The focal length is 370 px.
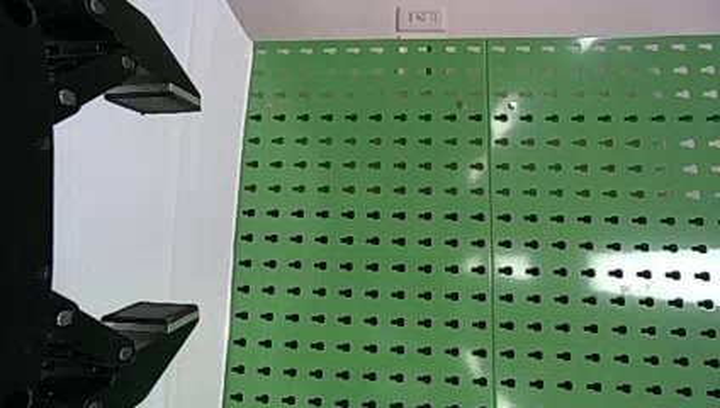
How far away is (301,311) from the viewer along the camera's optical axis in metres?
0.64

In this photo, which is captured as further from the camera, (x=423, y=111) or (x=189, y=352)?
(x=423, y=111)

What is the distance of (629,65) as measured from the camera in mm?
672

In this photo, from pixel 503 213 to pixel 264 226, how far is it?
42.9 cm

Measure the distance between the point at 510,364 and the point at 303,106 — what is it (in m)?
0.59

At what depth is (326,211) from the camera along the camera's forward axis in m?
0.67

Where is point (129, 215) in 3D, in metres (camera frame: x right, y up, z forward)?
(-0.262, -0.010, 0.416)

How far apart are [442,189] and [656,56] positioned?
470 millimetres

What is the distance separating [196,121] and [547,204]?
1.951 feet

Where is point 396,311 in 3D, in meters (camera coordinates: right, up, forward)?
(0.064, -0.181, 0.630)

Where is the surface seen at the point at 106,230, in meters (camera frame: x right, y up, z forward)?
(-0.268, -0.025, 0.385)

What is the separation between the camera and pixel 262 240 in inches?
26.20

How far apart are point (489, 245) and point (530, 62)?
1.171 ft

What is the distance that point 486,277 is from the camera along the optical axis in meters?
0.63

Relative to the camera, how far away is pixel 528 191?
652mm

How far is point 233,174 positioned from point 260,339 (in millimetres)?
297

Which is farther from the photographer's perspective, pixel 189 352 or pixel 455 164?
pixel 455 164

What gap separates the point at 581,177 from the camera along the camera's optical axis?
2.115 ft

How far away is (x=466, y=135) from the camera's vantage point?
672mm

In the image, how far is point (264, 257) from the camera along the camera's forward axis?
661 millimetres

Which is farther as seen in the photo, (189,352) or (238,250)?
(238,250)
